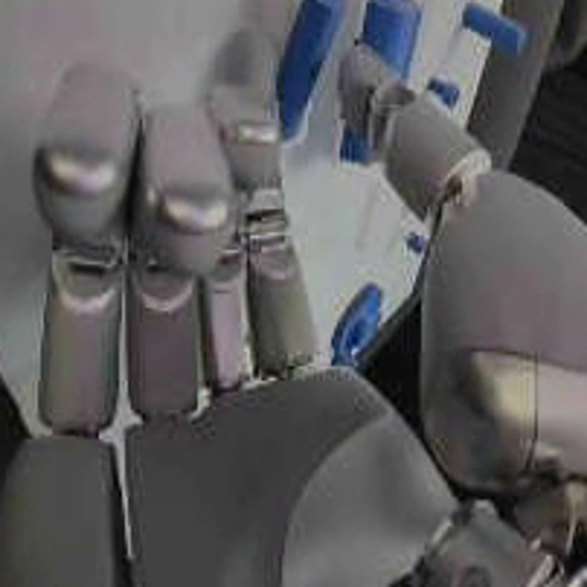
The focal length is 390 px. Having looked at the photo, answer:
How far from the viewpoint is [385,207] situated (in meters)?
0.274

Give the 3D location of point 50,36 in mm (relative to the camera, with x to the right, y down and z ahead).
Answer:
(-62, -46, 77)

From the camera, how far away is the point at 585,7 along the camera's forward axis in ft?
3.287

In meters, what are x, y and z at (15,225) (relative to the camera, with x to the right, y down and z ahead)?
(-0.081, -0.011, 0.099)

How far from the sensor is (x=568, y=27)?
1068mm

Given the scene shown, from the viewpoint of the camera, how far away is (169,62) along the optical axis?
0.105 meters

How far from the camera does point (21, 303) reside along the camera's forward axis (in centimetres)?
11.4

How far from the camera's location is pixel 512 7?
29.7 cm

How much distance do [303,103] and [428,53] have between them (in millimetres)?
117

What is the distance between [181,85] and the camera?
0.367ft

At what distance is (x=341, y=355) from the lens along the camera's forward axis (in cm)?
35.6

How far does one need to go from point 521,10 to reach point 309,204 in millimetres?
328

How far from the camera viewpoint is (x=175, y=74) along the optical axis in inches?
4.26

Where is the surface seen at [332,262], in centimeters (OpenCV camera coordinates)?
(2.6, -1.6, 26.3)
